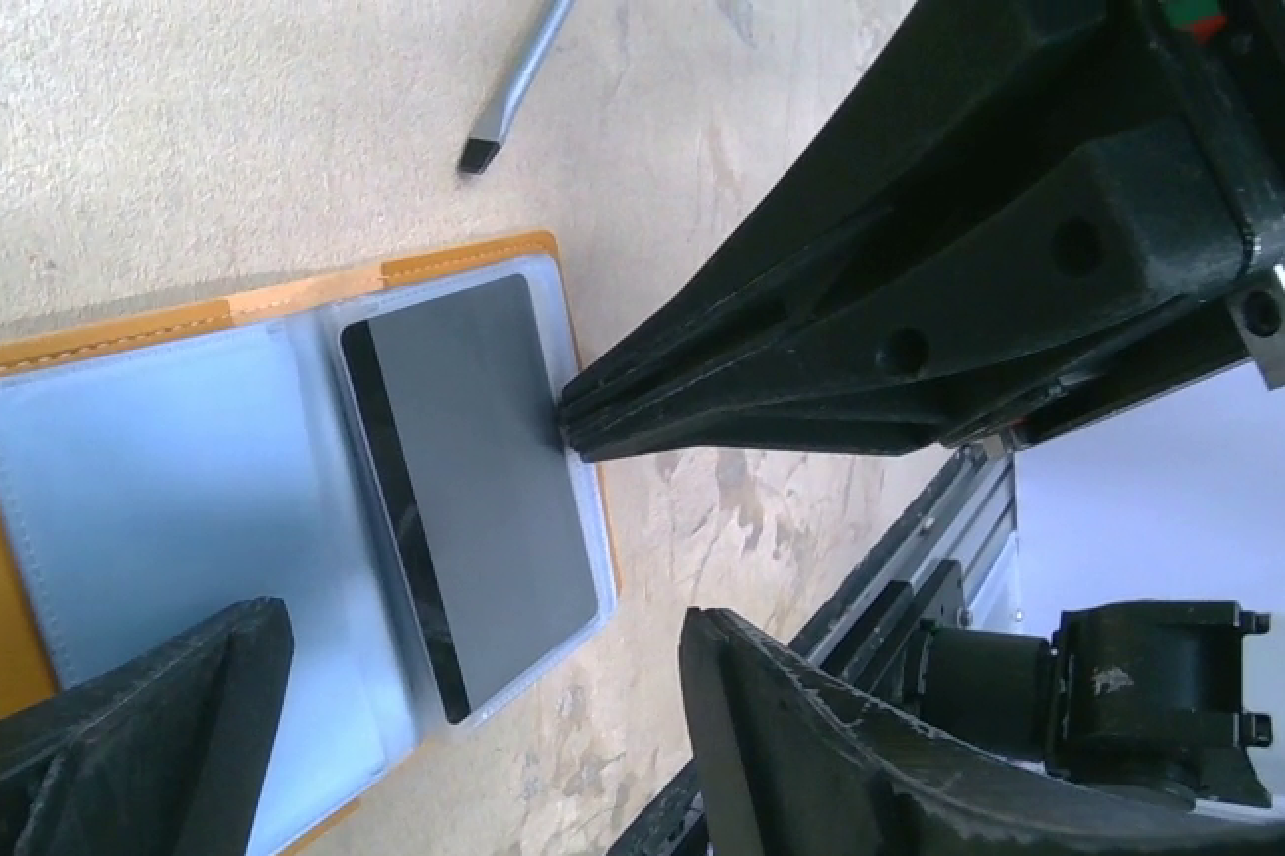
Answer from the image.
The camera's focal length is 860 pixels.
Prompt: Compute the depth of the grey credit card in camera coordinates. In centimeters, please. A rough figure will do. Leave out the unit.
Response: 18

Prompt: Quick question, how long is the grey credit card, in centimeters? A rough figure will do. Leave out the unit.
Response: 9

